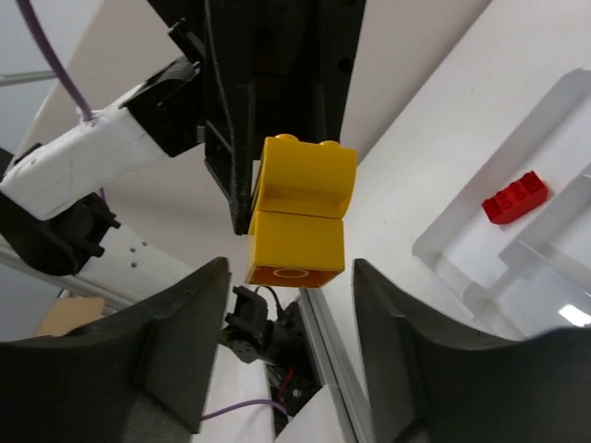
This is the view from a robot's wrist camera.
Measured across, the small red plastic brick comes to 1.4 inches.
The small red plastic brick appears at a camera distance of 14.8 inches.
